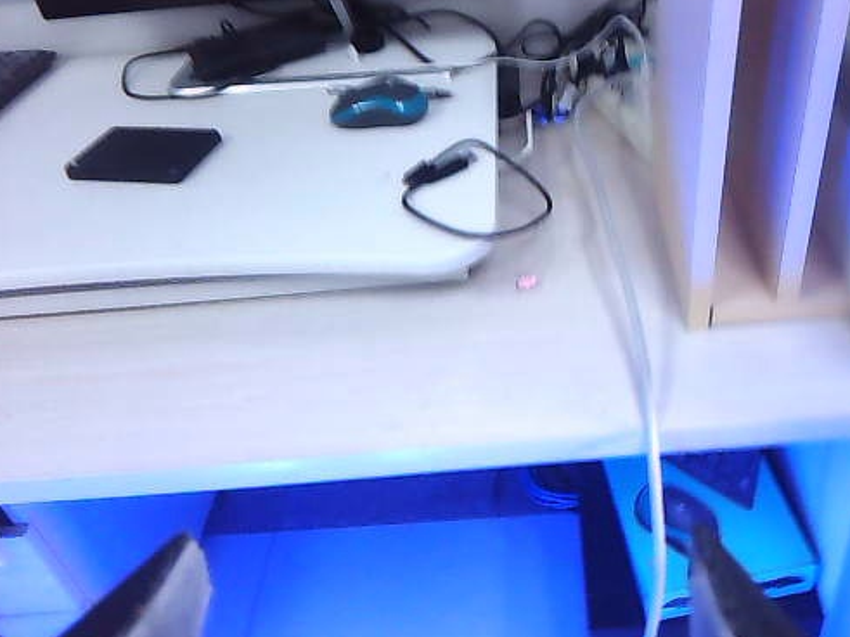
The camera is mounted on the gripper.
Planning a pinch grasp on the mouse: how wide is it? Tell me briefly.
4.9 cm, roughly.
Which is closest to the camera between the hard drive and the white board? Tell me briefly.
It's the white board.
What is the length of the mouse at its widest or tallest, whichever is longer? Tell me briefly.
It's about 8.9 cm long.
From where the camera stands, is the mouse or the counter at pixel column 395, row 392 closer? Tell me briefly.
The counter sits closer.
